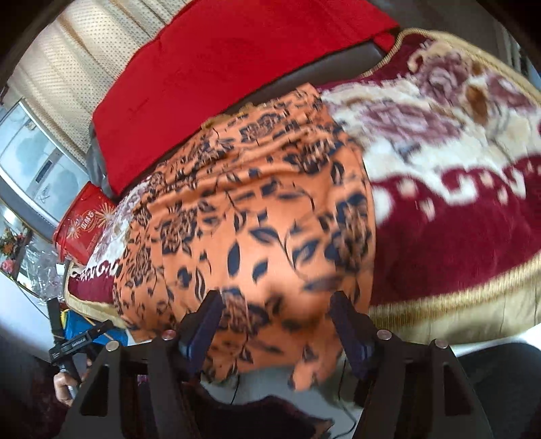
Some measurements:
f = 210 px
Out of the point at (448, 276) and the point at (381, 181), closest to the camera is the point at (448, 276).
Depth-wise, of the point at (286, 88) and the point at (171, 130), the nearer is the point at (286, 88).
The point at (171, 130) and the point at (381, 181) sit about 70.0 centimeters from each other.
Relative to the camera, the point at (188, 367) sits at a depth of 6.2 centimeters.
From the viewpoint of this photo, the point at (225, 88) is 48.9 centimeters away.
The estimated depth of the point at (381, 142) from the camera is 19.3 centimeters.
